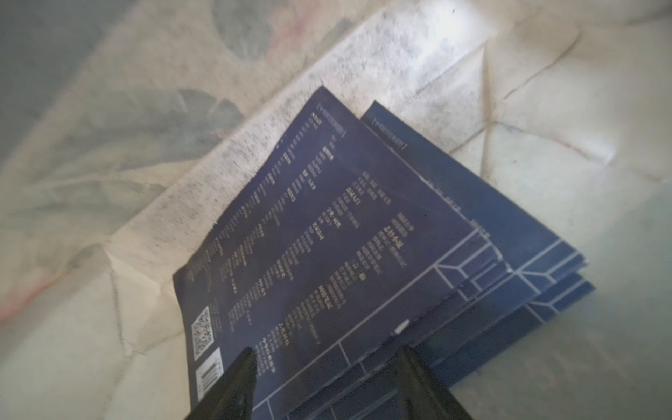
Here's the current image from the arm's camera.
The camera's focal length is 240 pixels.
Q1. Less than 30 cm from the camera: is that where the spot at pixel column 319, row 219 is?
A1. Yes.

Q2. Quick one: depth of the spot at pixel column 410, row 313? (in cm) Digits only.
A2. 9.2

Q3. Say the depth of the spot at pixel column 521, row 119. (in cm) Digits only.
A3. 10.9

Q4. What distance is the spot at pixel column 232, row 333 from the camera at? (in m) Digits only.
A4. 0.144

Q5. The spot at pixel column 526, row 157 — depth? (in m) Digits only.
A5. 0.105

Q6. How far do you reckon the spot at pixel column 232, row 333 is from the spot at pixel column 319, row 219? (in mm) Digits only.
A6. 86

